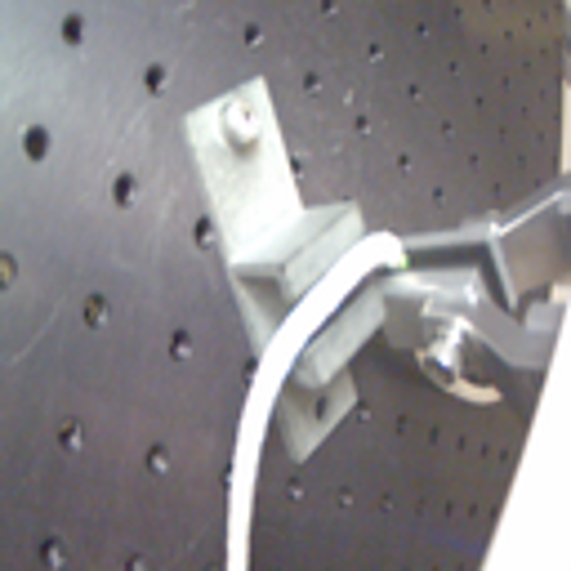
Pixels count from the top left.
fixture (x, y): x=283, y=229
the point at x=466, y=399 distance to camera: 20.3 centimetres
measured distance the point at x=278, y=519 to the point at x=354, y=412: 4.0 centimetres
